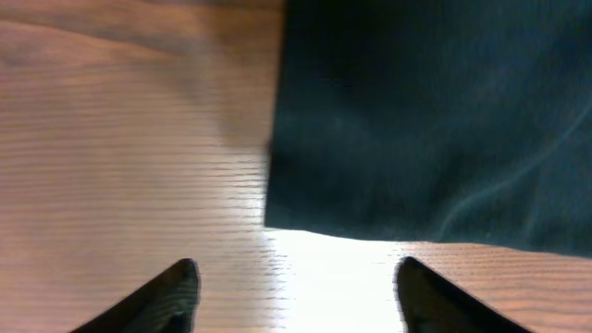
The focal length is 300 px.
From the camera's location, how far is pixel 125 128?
0.470ft

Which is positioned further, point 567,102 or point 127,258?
point 127,258

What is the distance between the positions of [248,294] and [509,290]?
15.1cm

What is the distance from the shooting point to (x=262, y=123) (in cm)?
14.2

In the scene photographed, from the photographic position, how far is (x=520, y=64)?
13.0cm

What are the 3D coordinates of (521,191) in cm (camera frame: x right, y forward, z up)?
(11.3, 15.0, -1.3)

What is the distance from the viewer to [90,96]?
0.139m

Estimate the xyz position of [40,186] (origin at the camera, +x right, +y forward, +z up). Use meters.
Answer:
(-0.134, 0.154, -0.010)

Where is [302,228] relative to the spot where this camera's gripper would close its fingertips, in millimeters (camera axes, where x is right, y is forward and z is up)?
(3, 64, 1)

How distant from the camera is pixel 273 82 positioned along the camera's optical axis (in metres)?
0.135

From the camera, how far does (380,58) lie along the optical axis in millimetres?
131

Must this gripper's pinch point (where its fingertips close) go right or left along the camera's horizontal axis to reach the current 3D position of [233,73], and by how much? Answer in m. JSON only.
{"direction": "left", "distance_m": 0.028}

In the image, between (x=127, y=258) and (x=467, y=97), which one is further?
(x=127, y=258)

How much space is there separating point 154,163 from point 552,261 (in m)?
0.220

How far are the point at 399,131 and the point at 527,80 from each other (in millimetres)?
60

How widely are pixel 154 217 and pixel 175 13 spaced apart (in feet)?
0.331

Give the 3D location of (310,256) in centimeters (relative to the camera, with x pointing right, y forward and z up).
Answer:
(0.7, 16.6, -4.9)

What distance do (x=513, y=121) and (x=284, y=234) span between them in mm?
125

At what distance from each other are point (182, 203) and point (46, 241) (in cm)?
8.3

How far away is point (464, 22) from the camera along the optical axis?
125 mm

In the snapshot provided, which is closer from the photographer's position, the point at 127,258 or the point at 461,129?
the point at 461,129

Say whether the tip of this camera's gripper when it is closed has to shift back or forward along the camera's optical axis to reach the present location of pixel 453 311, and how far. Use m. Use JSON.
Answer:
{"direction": "back", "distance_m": 0.033}

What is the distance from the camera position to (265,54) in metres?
0.132

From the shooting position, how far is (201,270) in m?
0.170

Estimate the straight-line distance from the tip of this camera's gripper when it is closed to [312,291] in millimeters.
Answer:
88
